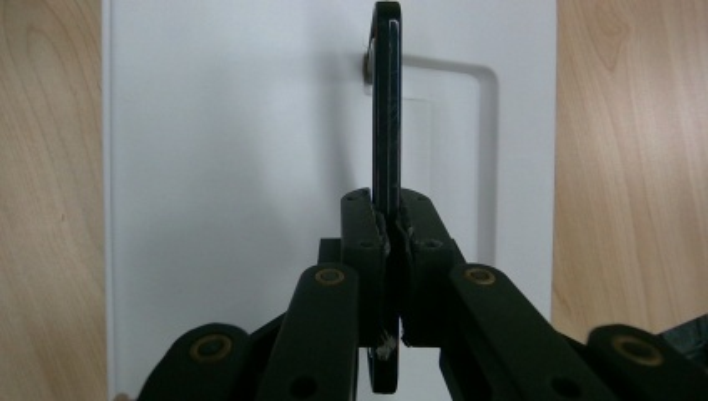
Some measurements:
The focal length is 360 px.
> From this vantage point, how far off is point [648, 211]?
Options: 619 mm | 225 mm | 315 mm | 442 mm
225 mm
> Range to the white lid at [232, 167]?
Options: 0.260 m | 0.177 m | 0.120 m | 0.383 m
0.177 m
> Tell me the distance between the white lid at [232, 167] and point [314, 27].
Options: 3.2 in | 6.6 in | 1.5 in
3.2 in
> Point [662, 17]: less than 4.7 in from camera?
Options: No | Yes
No
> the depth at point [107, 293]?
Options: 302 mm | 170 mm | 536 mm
170 mm
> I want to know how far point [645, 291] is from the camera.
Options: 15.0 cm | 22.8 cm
22.8 cm
